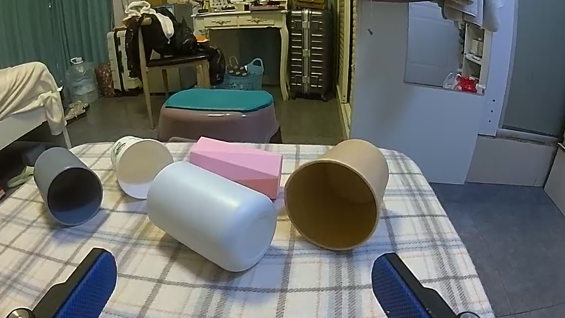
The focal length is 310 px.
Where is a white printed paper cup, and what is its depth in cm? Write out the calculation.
Position in the image: (141, 165)
Endpoints: (118, 186), (153, 139)
Size in the image = √((153 - 118)² + (186 - 139)²) = 59 px
Physical size ≈ 6.8 cm
Depth = focal length × physical size / size in the image = 310 × 6.8 / 59 = 35.7 cm
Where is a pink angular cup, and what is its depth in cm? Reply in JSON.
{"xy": [241, 165], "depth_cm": 32.1}
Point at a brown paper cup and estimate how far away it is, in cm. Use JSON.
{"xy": [338, 193], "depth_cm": 31.9}
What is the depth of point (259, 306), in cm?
21.9
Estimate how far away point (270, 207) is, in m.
0.246
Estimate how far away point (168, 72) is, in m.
2.492
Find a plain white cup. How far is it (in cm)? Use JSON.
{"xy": [213, 215], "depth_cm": 23.0}
